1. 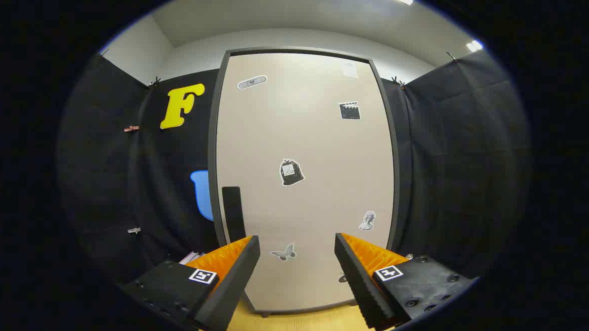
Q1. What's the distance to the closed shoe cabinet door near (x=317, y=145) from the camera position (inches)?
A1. 11.6

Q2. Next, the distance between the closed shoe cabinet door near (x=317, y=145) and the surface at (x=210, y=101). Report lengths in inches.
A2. 33.5

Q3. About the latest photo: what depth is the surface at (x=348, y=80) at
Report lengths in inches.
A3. 12.5

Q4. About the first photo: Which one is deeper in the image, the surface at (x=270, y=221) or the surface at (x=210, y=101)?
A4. surface at (x=210, y=101)

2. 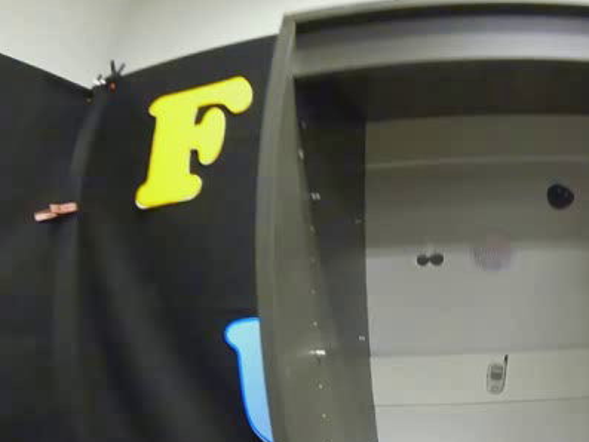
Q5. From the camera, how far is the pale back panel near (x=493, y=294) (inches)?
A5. 22.5

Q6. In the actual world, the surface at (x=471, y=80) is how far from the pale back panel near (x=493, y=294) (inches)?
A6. 12.2

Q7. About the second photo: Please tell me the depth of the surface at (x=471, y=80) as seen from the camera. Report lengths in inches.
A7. 18.2

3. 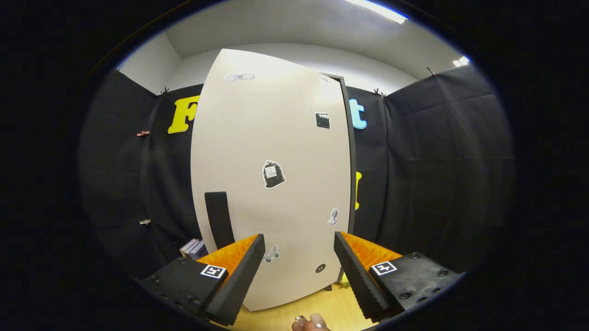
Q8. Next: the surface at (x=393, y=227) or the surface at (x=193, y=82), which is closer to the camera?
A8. surface at (x=393, y=227)

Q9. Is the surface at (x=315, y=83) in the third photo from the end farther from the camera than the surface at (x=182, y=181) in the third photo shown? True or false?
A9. False

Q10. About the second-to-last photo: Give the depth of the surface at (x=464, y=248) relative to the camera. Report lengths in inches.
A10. 23.6

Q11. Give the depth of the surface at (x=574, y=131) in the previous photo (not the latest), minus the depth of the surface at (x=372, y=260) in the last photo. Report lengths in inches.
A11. 19.7

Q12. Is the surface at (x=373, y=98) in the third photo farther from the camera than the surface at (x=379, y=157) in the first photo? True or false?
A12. True

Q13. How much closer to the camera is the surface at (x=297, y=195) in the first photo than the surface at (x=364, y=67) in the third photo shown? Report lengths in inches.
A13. 15.7

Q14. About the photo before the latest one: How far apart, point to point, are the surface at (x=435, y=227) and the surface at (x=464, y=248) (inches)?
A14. 2.0

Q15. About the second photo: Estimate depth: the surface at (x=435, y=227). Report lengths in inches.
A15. 24.3

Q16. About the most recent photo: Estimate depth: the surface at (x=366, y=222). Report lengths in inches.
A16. 20.0

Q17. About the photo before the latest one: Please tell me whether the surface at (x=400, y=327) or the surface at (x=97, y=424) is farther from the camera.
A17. surface at (x=97, y=424)

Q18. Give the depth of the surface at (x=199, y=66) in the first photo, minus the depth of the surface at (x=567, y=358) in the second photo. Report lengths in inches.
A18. 12.4

